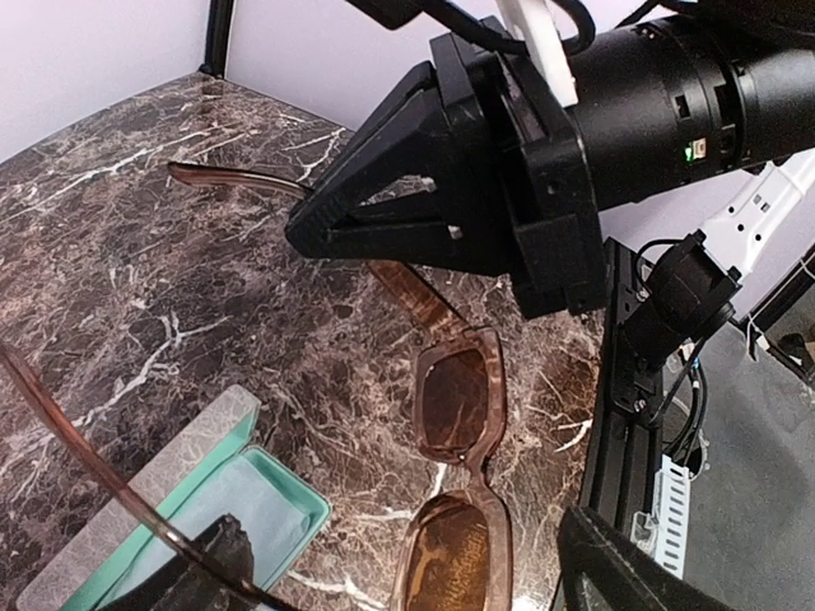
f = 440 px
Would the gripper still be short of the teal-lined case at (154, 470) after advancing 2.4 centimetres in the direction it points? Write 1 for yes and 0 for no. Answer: 1
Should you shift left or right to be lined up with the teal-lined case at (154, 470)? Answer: I'd say left.
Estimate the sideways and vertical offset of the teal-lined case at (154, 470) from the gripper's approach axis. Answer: It's 10.9 centimetres left and 4.4 centimetres down.
